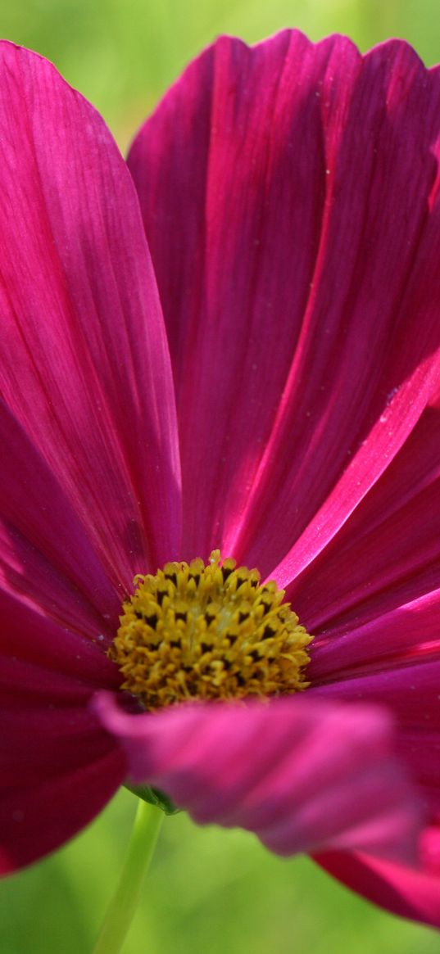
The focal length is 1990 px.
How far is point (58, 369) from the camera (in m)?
0.162
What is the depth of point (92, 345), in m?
0.166
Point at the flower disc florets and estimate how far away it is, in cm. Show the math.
Position in the image: (209, 636)
Endpoints: (117, 632), (310, 638)
Span in pixels = √((310 − 117)² + (638 − 632)²) = 193 px
Actual span ≈ 1.5 cm
Depth = focal length × actual span ÷ span in pixels = 1990 × 1.5 ÷ 193 = 15.5 cm
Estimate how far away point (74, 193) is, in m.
0.161
